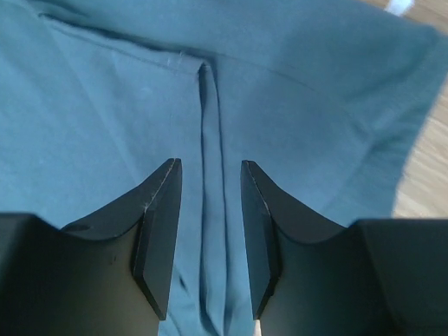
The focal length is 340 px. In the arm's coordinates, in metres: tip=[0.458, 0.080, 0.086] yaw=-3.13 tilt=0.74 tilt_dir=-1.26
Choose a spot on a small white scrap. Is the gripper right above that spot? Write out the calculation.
Small white scrap: at (401, 1)
Spot straight below the gripper: (240, 137)
Gap right in the image ≈ 0.087 m
Gap up in the image ≈ 0.079 m
Image right, in the arm's axes = (cos(yaw), sin(yaw)) = (cos(-3.13), sin(-3.13)) = (-1.000, -0.012)
Image up, in the arm's axes = (-sin(yaw), cos(yaw)) = (0.012, -1.000)
Move = gap right * image right + gap up * image up = 0.087 * (-1.000, -0.012) + 0.079 * (0.012, -1.000) = (-0.086, -0.080) m
New position = tip + move = (0.458, 0.080) + (-0.086, -0.080) = (0.372, 0.000) m
Length of the move = sqrt((-0.086)^2 + (-0.080)^2) = 0.117 m
Lined up (within 0.02 m)? 0.117 >= 0.02, so no
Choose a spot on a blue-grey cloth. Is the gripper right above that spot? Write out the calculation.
Blue-grey cloth: at (108, 47)
Spot straight below the gripper: (240, 137)
Gap right in the image ≈ -0.091 m
Gap up in the image ≈ 0.056 m
Image right, in the arm's axes = (cos(yaw), sin(yaw)) = (cos(-3.13), sin(-3.13)) = (-1.000, -0.012)
Image up, in the arm's axes = (-sin(yaw), cos(yaw)) = (0.012, -1.000)
Move = gap right * image right + gap up * image up = -0.091 * (-1.000, -0.012) + 0.056 * (0.012, -1.000) = (0.092, -0.055) m
New position = tip + move = (0.458, 0.080) + (0.092, -0.055) = (0.550, 0.025) m
Length of the move = sqrt(0.092^2 + (-0.055)^2) = 0.107 m
Lined up (within 0.02 m)? 0.107 >= 0.02, so no
